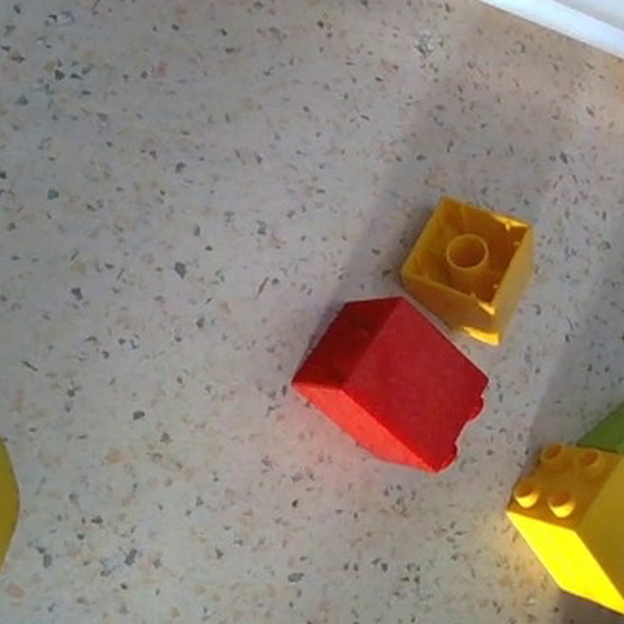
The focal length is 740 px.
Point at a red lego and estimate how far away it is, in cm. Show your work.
Pixel: (390, 381)
Edge pixels: (329, 328), (459, 436)
Size in the image = √((459 - 329)² + (436 - 328)²) = 169 px
Physical size ≈ 4.8 cm
Depth = focal length × physical size / size in the image = 740 × 4.8 / 169 = 21.0 cm
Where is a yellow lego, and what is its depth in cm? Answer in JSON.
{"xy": [468, 265], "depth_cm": 24.0}
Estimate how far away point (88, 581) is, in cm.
18.2
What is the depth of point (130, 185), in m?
0.202
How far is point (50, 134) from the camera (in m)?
0.194
